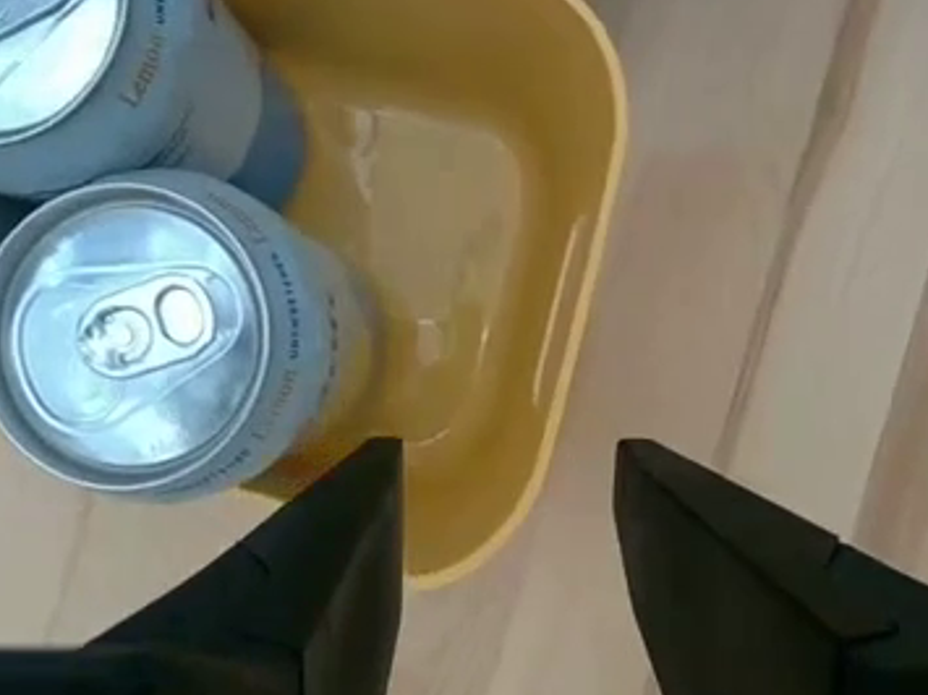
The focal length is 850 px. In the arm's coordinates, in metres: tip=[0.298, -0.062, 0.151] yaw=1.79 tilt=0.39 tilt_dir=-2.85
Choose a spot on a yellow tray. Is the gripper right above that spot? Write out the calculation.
Yellow tray: at (443, 50)
Spot straight below the gripper: (497, 412)
Offset right in the picture ~ -0.015 m
Offset up in the picture ~ 0.103 m
Picture right, in the arm's axes = (cos(yaw), sin(yaw)) = (cos(1.79), sin(1.79)) = (-0.217, 0.976)
Picture up, in the arm's axes = (-sin(yaw), cos(yaw)) = (-0.976, -0.217)
Move = offset right * picture right + offset up * picture up = -0.015 * (-0.217, 0.976) + 0.103 * (-0.976, -0.217) = (-0.097, -0.037) m
Goal = tip + move = (0.298, -0.062) + (-0.097, -0.037) = (0.201, -0.099) m
Distance to move = sqrt((-0.097)**2 + (-0.037)**2) = 0.104 m
Lined up (within 0.02 m)? 0.104 >= 0.02, so no
